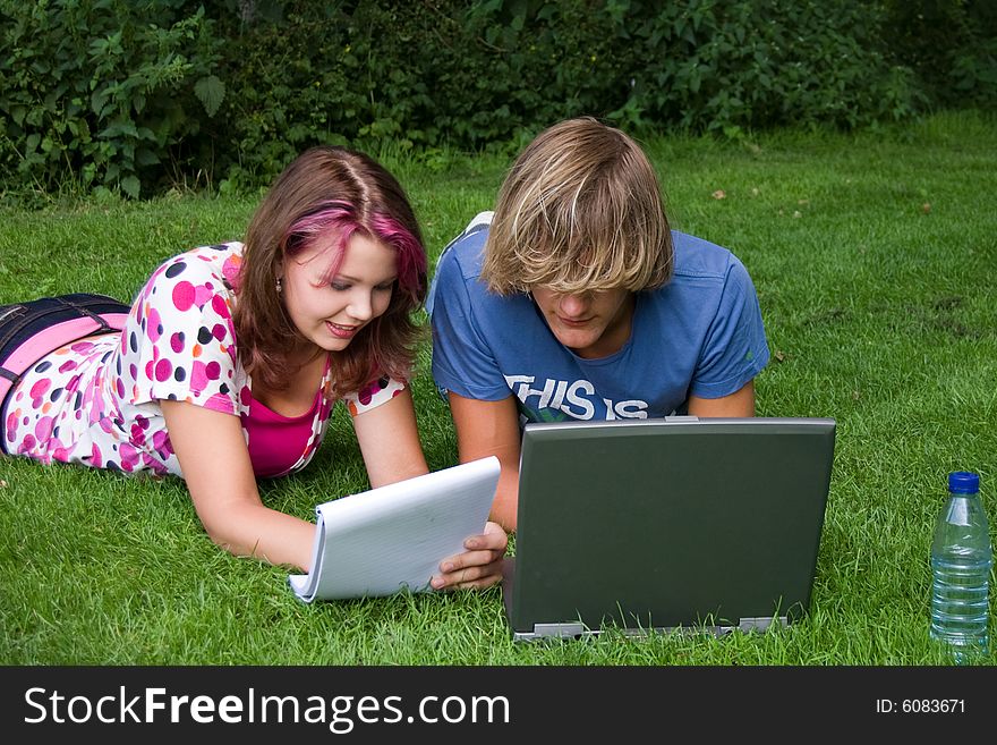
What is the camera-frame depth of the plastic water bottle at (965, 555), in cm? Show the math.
Edge pixels: (963, 471), (960, 661)
Physical size across the line of sight ≈ 38.4 cm
Size in the image = √((963 - 960)² + (661 - 471)²) = 190 px
Focal length ≈ 1250 px
Distance = focal length · physical size / size in the image = 1250 · 38.4 / 190 = 252.6 cm
